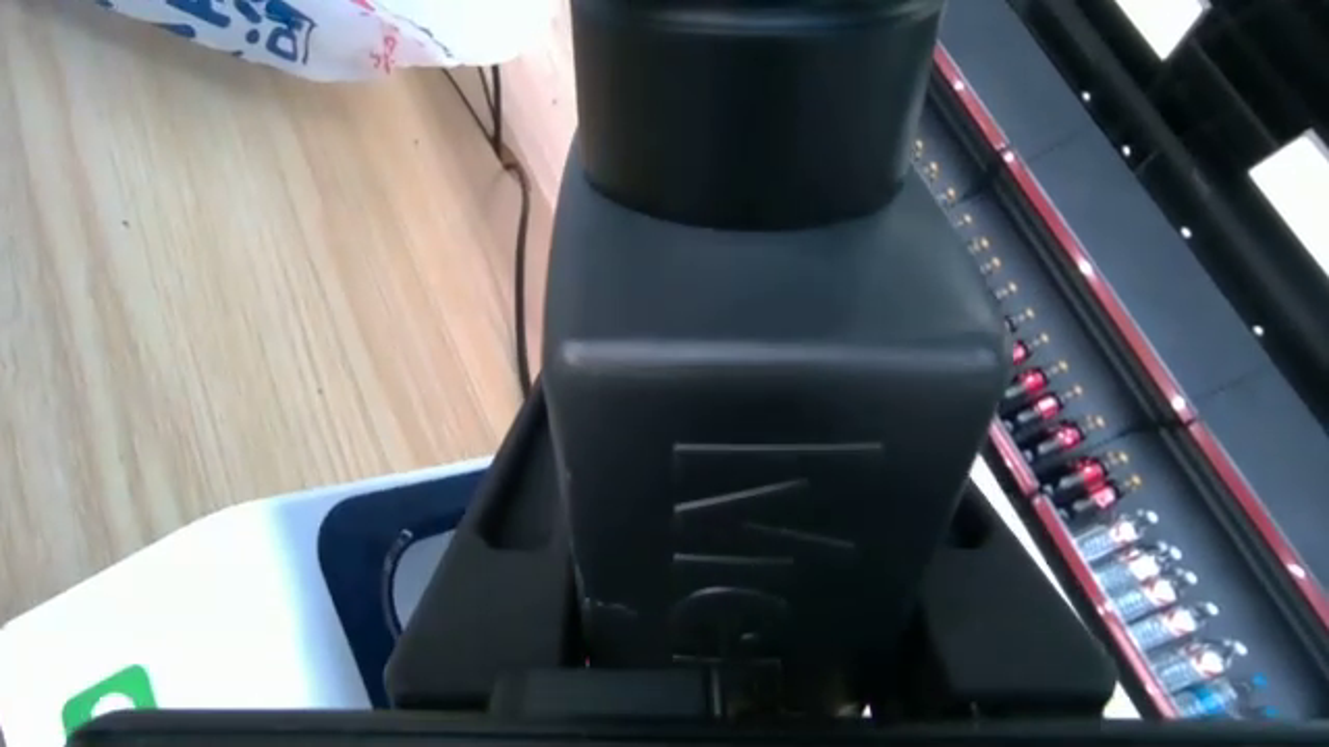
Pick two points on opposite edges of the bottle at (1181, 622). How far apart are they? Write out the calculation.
Physical size: about 20.1 cm
Endpoints: (1134, 639), (1218, 609)
Size in the image = sqrt((1218 - 1134)^2 + (639 - 609)^2) = 89 px
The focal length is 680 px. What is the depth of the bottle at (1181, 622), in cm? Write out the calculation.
Distance = focal length * physical size / size in the image = 680 * 20.1 / 89 = 153.6 cm
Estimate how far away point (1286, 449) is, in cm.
161.1
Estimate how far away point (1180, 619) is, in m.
1.520
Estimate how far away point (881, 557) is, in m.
0.067
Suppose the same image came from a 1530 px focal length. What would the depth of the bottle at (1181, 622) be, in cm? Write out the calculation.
Distance = focal length * physical size / size in the image = 1530 * 20.1 / 89 = 345.5 cm
